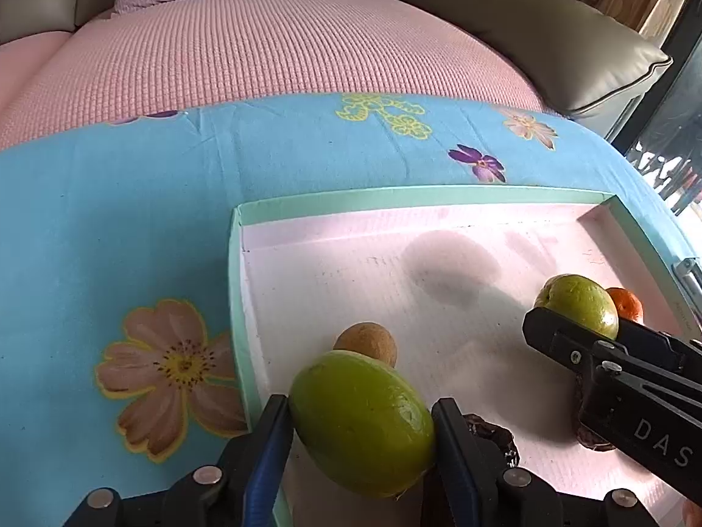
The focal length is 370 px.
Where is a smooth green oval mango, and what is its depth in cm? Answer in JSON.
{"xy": [363, 423], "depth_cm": 9.8}
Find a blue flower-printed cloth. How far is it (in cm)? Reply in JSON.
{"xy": [47, 255], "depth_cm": 15.3}
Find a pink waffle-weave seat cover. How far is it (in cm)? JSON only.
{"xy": [260, 54], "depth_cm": 30.7}
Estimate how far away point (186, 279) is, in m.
0.168
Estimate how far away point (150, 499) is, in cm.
6.8
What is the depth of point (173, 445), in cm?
12.9
